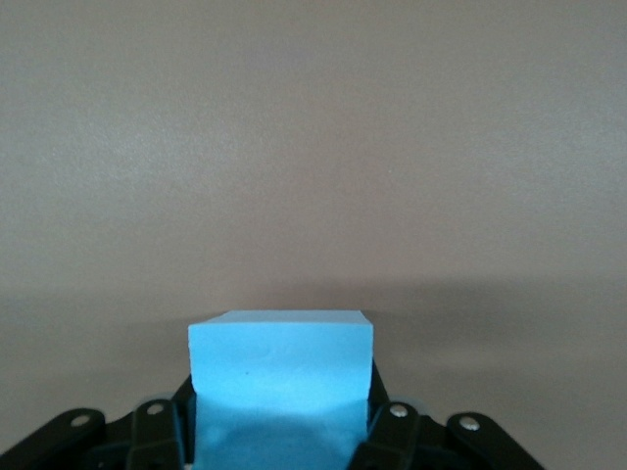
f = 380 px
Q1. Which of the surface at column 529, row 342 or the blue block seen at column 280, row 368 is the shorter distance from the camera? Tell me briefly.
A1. The blue block seen at column 280, row 368 sits closer.

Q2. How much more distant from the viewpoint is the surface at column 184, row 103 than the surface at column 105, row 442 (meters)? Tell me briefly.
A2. Roughly 0.077 m farther from the camera.

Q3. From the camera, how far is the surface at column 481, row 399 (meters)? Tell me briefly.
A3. Roughly 0.190 m.

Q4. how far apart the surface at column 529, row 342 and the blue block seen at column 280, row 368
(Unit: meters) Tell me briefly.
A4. 0.140 m

